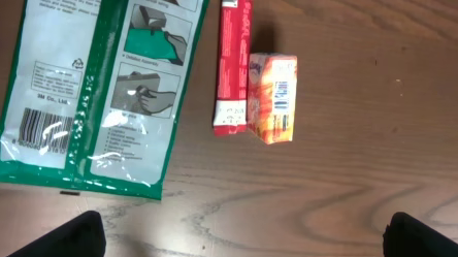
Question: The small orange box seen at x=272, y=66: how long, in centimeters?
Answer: Somewhere around 7.5cm.

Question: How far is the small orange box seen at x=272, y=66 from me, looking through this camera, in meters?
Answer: The depth is 0.272m.

